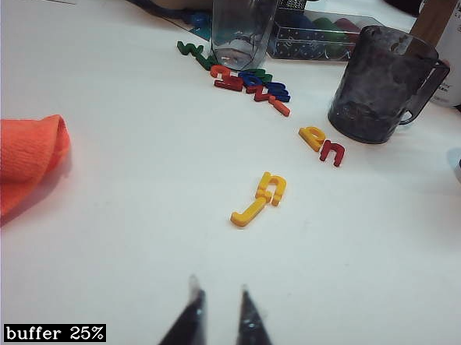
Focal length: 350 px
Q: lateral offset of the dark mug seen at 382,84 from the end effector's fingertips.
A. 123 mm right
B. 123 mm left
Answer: A. 123 mm right
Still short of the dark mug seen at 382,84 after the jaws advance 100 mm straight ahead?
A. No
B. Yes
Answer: B. Yes
